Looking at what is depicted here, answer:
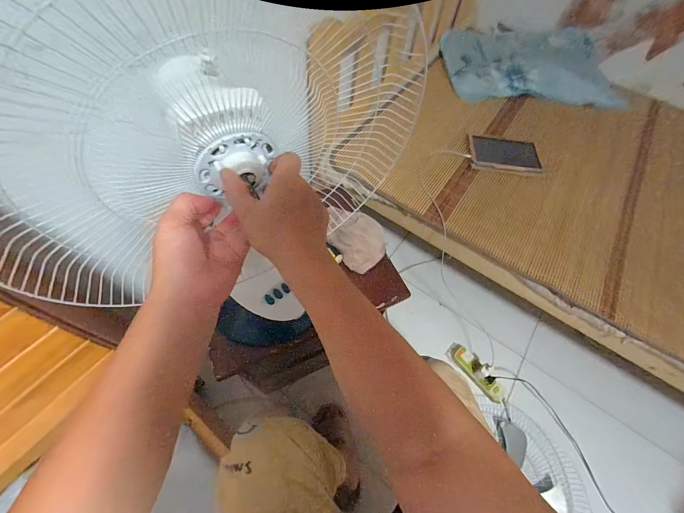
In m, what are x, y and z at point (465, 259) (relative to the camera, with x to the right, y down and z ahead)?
(0.437, 0.012, 1.045)

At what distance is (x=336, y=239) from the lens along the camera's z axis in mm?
608

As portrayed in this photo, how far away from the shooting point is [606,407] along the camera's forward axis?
100.3cm

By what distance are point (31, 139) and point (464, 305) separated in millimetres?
1099

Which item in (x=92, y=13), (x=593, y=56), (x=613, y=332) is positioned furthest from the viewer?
(x=593, y=56)

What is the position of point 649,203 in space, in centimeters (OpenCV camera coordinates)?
(79.1, -13.7, 76.3)

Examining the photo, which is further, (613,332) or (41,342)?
(613,332)

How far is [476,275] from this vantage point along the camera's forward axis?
1053 millimetres

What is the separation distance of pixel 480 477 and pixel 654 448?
1.212 meters

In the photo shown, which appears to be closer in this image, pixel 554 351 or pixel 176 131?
pixel 176 131

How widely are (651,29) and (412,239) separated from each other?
114.4 centimetres

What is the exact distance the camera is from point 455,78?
1.196m

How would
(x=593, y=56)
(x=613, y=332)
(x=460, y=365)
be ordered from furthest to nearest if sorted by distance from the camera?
1. (x=593, y=56)
2. (x=460, y=365)
3. (x=613, y=332)

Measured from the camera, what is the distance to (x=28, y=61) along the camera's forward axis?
0.547 ft

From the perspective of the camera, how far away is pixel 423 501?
0.220m

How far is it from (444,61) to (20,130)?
140.7 cm

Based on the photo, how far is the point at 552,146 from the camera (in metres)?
1.020

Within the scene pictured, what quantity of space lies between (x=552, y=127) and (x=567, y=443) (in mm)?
1028

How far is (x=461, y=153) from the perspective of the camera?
3.147 feet

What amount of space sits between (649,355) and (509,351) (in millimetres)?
385

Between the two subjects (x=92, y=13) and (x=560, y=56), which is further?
(x=560, y=56)

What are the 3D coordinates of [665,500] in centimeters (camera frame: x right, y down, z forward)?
(104.8, 79.0, 96.0)

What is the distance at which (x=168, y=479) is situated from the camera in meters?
0.499
